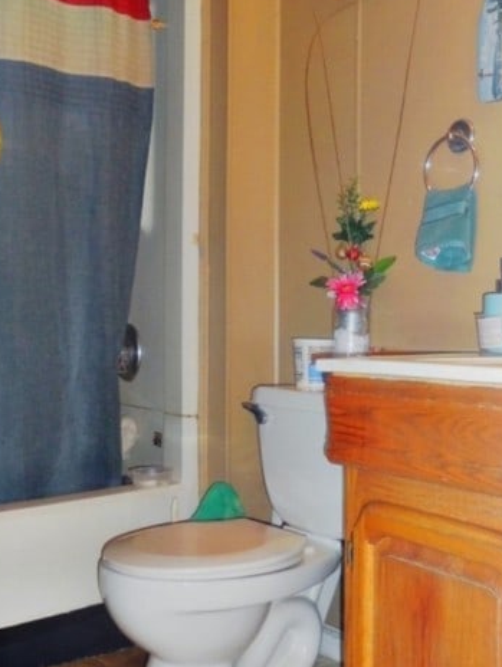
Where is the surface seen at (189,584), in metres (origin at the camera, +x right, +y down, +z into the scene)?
(-0.11, 0.46, 1.53)

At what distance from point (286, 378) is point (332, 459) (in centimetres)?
83

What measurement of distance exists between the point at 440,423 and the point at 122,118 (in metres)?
1.40

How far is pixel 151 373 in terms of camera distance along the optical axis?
2361 mm

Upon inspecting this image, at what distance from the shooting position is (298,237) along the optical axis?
85.0 inches

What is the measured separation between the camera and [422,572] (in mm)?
1213

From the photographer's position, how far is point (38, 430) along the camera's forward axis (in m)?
2.15

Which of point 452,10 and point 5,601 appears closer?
point 452,10

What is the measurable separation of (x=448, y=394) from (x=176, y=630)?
755 mm

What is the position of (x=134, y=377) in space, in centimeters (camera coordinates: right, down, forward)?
(-34, 13, 244)

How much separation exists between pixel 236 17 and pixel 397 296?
0.88 m

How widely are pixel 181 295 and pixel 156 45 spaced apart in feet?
2.40

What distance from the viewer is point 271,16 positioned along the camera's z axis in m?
2.20

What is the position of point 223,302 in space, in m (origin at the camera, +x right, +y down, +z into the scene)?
(-0.07, -0.08, 2.16)

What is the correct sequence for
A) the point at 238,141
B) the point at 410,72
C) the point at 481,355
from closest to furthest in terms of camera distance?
the point at 481,355
the point at 410,72
the point at 238,141

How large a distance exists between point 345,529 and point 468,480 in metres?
0.34

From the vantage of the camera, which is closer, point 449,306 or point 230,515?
point 449,306

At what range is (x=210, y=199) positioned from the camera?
7.26 ft

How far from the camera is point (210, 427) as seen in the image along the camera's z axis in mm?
2223

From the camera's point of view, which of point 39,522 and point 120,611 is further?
point 39,522

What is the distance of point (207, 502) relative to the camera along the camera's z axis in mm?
2039

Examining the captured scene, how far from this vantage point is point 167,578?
5.02 feet

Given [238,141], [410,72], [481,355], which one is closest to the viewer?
[481,355]
